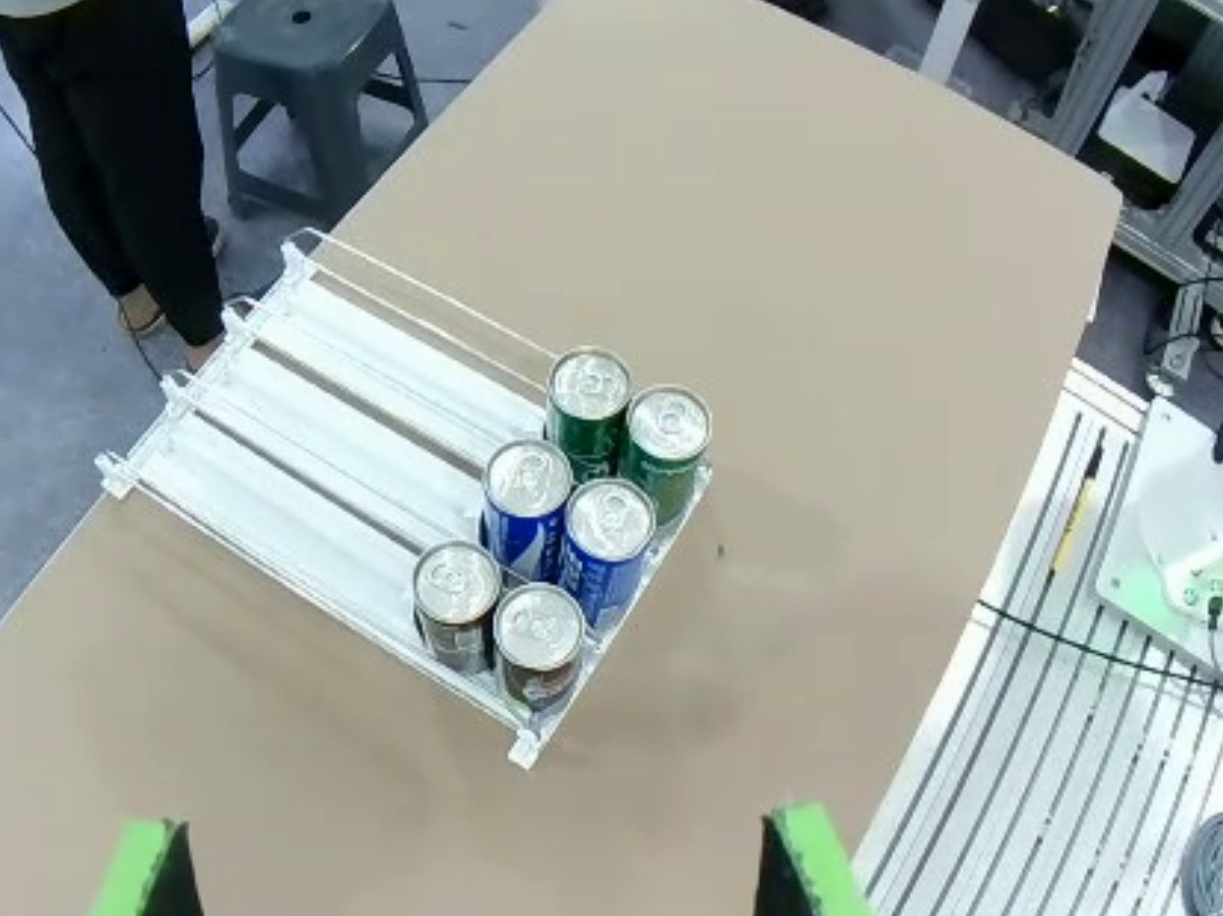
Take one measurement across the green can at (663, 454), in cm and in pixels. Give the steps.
Actual span ~ 4.6 cm
Opposite edges: (626, 450), (702, 460)
Span in pixels = sqrt((702 - 626)**2 + (460 - 450)**2) = 77 px
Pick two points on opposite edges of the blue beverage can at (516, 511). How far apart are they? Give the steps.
Actual span ~ 4.3 cm
Opposite edges: (485, 511), (559, 511)
Span in pixels = 559 - 485 = 74 px
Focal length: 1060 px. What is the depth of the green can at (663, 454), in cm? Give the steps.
Distance = focal length * actual span / span in pixels = 1060 * 4.6 / 77 = 63.3 cm
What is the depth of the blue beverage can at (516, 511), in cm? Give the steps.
Distance = focal length * actual span / span in pixels = 1060 * 4.3 / 74 = 61.6 cm
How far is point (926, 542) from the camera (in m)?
0.748
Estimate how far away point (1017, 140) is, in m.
0.921
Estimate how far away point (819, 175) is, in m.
0.891
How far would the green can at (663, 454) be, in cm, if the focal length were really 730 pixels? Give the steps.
Distance = focal length * actual span / span in pixels = 730 * 4.6 / 77 = 43.6 cm
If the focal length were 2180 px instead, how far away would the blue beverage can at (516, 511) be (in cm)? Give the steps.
Distance = focal length * actual span / span in pixels = 2180 * 4.3 / 74 = 126.7 cm
